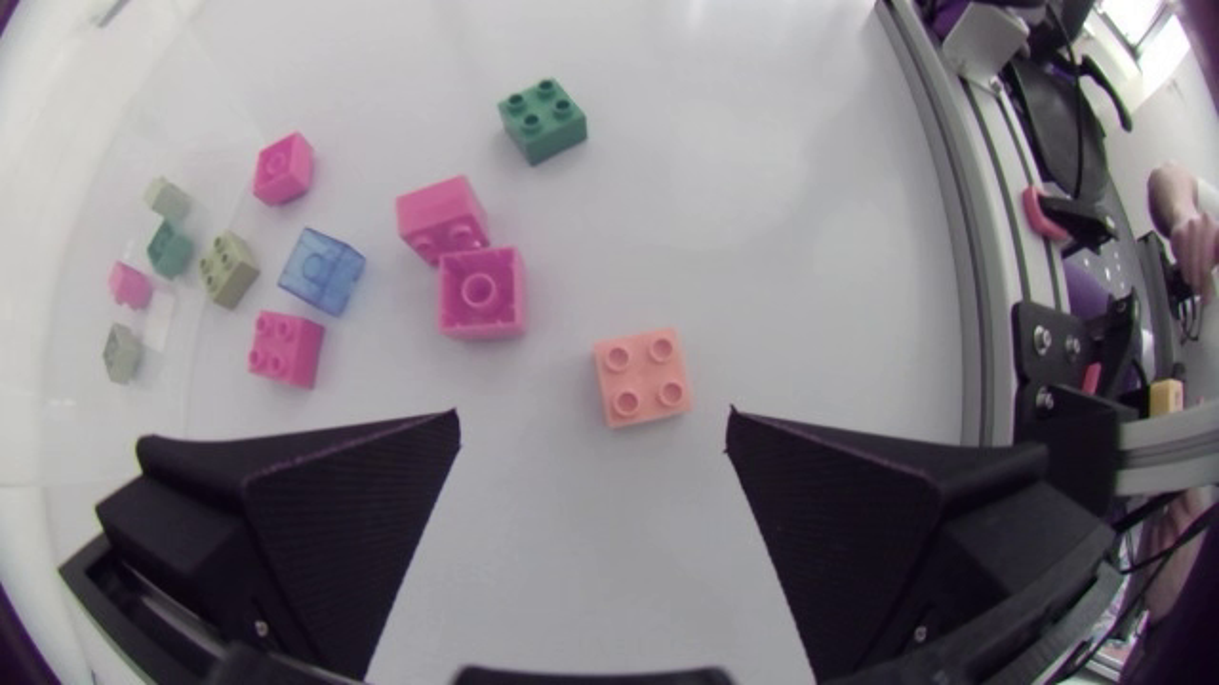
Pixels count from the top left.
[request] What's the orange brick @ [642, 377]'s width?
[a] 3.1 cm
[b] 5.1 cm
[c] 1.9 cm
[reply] [a]
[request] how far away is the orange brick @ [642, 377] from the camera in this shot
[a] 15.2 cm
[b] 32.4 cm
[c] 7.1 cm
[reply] [a]
